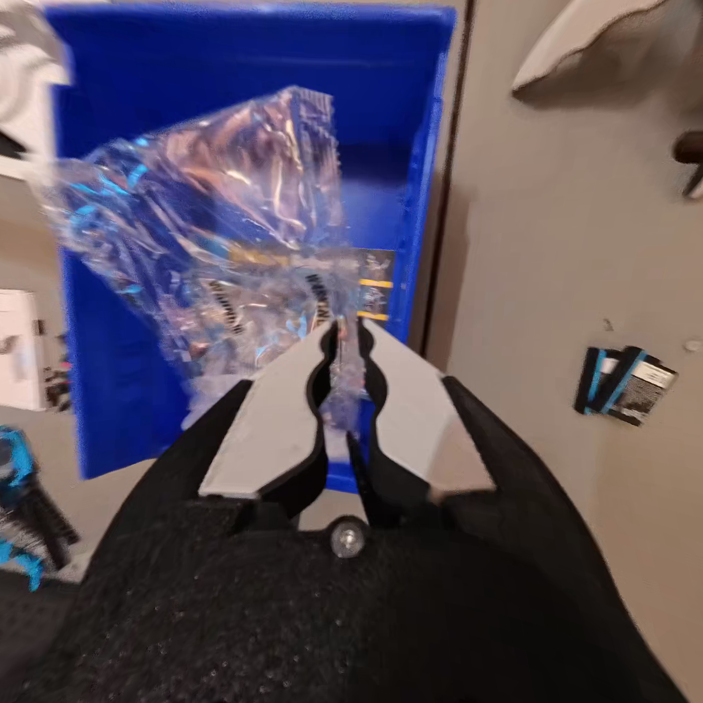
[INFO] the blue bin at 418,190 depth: 15.2 cm
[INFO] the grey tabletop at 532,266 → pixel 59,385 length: 48.0 cm
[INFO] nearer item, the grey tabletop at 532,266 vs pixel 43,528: the grey tabletop at 532,266
